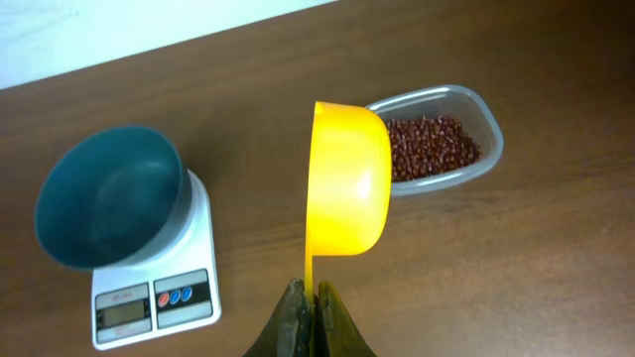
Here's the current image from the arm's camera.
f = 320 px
Operator: From the viewpoint of this shot, is the point at <248, 273> under 6.8 inches away? Yes or no?
Robot: no
Operator: Would you say the point at <45, 164> sits under 10 inches away from the camera? Yes or no?
Robot: no
Operator: Let me know the depth of the point at <441, 251>. Use inches.
Robot: 14.9 inches
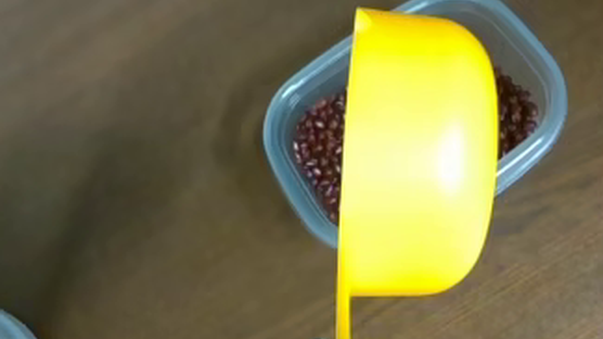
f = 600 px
Operator: From the viewpoint of this shot, is the point at <390, 26> under 9.9 inches away? Yes or no?
Robot: yes
Operator: Would you say the point at <321, 102> sits under 29 inches away from the camera? Yes or no?
Robot: yes
Operator: Let me know the depth of the point at <475, 160>. Use inches.
Robot: 4.0 inches
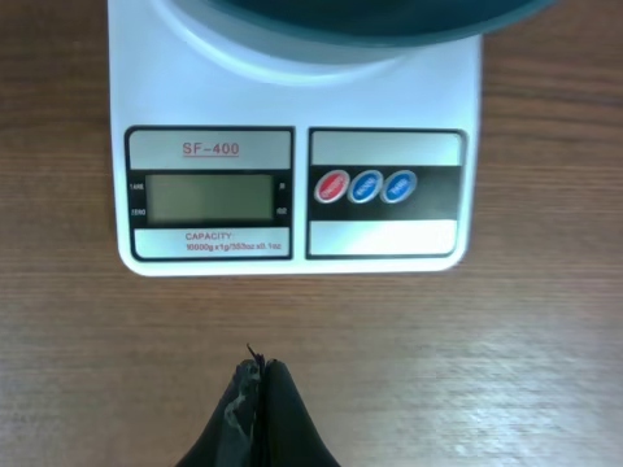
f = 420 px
Operator: From the viewpoint of this shot, is the point at <393, 252> under 16 inches away? Yes or no?
Robot: yes
Operator: Would you say the point at <301, 366> sits under 12 inches away from the camera? Yes or no?
Robot: yes
Operator: Let me know the depth of the point at <207, 240>. Use inches.
Robot: 6.9 inches
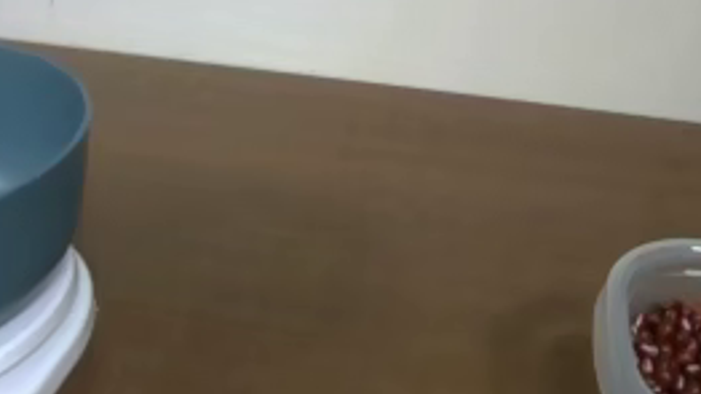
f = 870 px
Operator: From the viewpoint of this shot, is the point at <113, 186> under 9.7 inches away? Yes or no?
Robot: no
Operator: Would you say the point at <667, 33> sits under 9 inches away from the camera? Yes or no?
Robot: no
Operator: Let me know the depth of the point at <493, 253>. Use inches.
Robot: 17.6 inches
